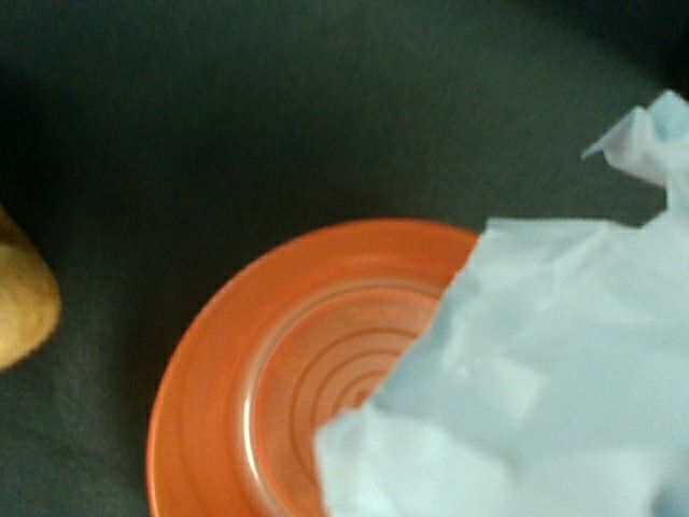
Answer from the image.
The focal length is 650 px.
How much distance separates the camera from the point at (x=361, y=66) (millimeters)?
206 mm.
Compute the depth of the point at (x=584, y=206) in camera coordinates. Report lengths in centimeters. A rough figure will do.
21 cm.
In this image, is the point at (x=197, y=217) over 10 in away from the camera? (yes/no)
No.
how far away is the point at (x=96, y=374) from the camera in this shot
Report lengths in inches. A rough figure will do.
8 in.
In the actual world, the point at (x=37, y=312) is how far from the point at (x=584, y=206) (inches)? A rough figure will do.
6 in.
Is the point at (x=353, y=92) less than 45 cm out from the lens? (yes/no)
Yes.
